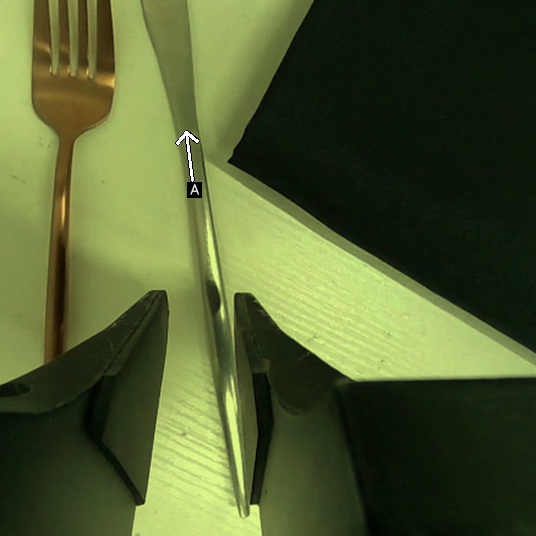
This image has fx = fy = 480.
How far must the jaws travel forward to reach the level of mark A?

5 centimetres

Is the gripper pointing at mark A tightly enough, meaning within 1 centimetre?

no

